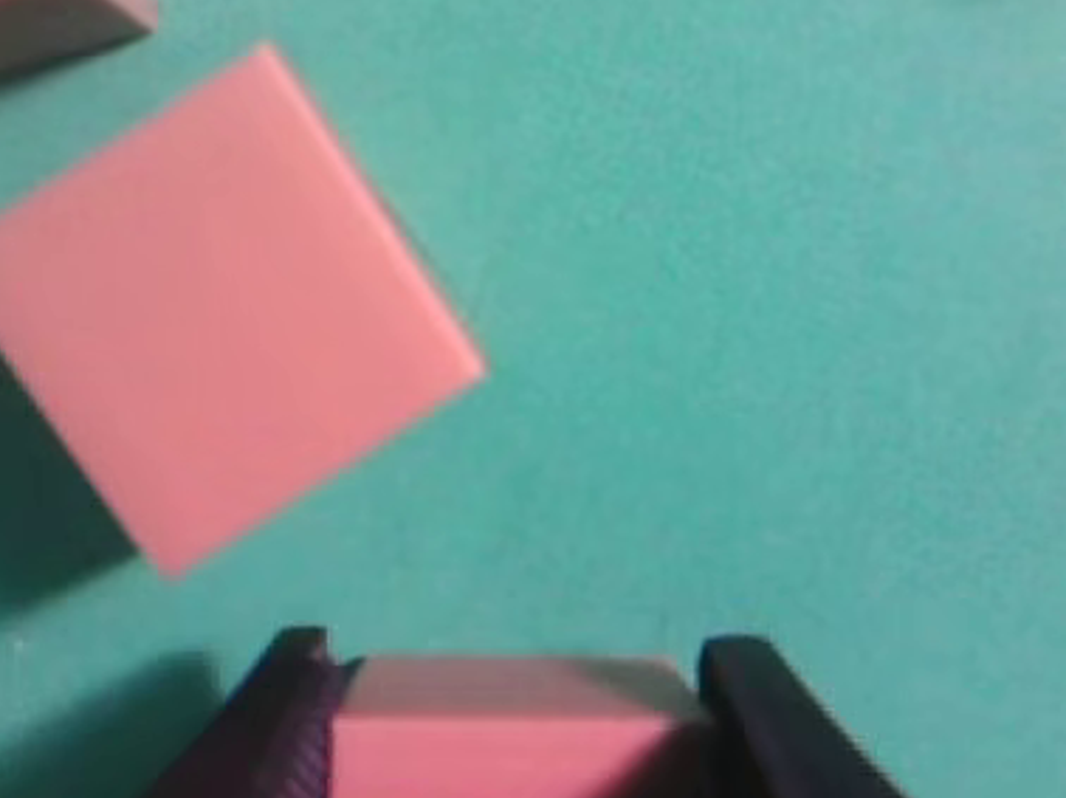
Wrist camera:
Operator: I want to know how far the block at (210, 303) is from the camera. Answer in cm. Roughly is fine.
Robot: 10 centimeters
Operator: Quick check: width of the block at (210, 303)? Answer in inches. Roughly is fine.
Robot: 1 inch
